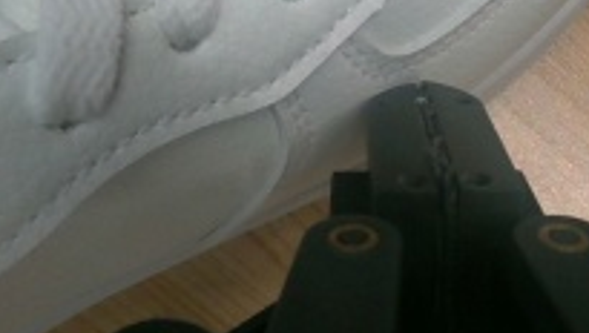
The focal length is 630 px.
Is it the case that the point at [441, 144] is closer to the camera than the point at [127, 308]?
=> Yes.
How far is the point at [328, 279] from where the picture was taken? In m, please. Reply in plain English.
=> The point at [328, 279] lies at roughly 0.066 m from the camera.
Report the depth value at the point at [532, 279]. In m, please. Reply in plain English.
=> The point at [532, 279] sits 0.064 m from the camera.
